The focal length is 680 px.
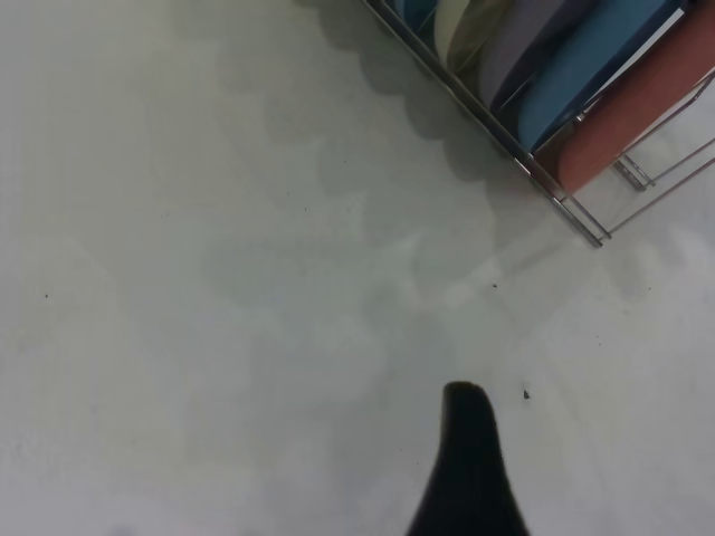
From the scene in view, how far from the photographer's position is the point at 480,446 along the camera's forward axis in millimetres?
103

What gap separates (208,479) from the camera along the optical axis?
278mm

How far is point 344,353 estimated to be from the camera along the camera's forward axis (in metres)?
0.333

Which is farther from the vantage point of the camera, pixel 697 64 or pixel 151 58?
pixel 151 58

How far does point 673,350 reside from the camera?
45.1cm

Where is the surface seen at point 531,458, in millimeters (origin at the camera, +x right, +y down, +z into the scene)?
(86, 95, 358)

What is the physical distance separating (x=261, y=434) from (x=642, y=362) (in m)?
0.258

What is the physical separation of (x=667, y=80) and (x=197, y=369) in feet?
0.826

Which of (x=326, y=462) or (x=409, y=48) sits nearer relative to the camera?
(x=326, y=462)

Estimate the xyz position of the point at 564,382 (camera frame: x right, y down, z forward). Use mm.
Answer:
(114, 61, 393)

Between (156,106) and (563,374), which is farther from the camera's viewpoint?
(563,374)

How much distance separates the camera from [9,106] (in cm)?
30.6

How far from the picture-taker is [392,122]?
419 mm

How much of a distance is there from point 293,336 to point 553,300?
17.7cm

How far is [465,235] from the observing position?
407 mm

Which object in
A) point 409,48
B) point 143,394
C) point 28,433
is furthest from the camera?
point 409,48

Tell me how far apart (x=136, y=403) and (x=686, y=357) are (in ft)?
1.150

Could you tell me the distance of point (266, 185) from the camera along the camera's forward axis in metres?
0.354

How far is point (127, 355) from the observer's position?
0.931ft

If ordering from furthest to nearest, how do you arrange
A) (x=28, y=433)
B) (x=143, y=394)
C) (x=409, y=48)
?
(x=409, y=48) → (x=143, y=394) → (x=28, y=433)

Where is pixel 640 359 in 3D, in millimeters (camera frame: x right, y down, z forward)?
(173, 52, 432)

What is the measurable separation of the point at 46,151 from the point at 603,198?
36.0 centimetres

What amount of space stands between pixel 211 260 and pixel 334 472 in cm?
11.2
